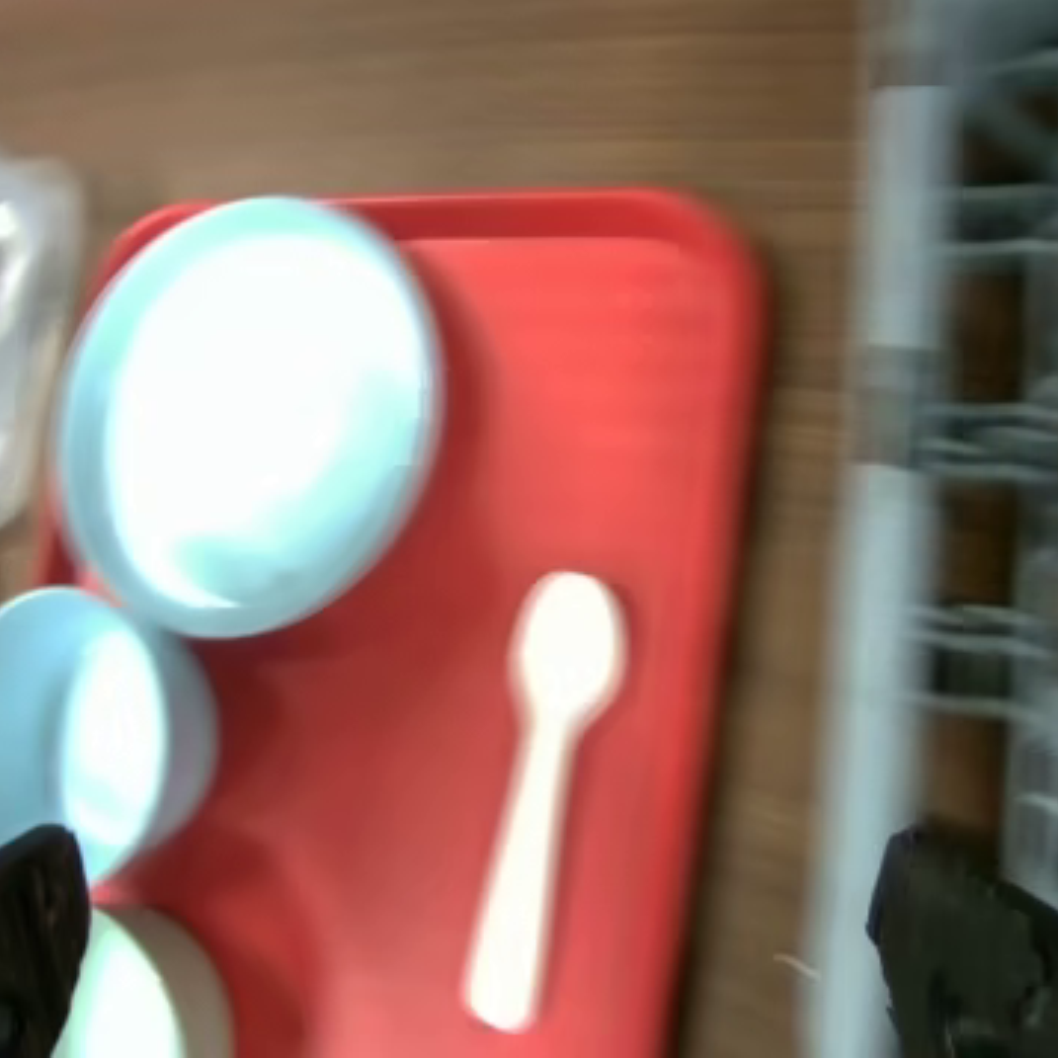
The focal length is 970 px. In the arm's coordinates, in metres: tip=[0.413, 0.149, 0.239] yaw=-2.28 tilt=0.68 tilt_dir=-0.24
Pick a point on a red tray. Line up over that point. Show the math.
Red tray: at (694, 437)
Spot straight below the gripper: (733, 747)
Error right in the image ≈ -0.010 m
Error up in the image ≈ 0.106 m
Image right, in the arm's axes = (cos(yaw), sin(yaw)) = (cos(-2.28), sin(-2.28)) = (-0.651, -0.759)
Image up, in the arm's axes = (-sin(yaw), cos(yaw)) = (0.759, -0.651)
Move = error right · image right + error up · image up = -0.010 · (-0.651, -0.759) + 0.106 · (0.759, -0.651) = (0.087, -0.061) m
Target = tip + move = (0.413, 0.149) + (0.087, -0.061) = (0.500, 0.088) m
Distance to move = √(0.087² + (-0.061)²) = 0.106 m
Already lined up (within 0.02 m)? 0.106 ≥ 0.02, so no
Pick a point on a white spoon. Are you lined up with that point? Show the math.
White spoon: at (543, 769)
Spot straight below the gripper: (733, 747)
Error right in the image ≈ -0.063 m
Error up in the image ≈ -0.008 m
Image right, in the arm's axes = (cos(yaw), sin(yaw)) = (cos(-2.28), sin(-2.28)) = (-0.651, -0.759)
Image up, in the arm's axes = (-sin(yaw), cos(yaw)) = (0.759, -0.651)
Move = error right · image right + error up · image up = -0.063 · (-0.651, -0.759) + (-0.008) · (0.759, -0.651) = (0.035, 0.053) m
Target = tip + move = (0.413, 0.149) + (0.035, 0.053) = (0.448, 0.202) m
Distance to move = √(0.035² + 0.053²) = 0.064 m
Lined up (within 0.02 m)? 0.064 ≥ 0.02, so no
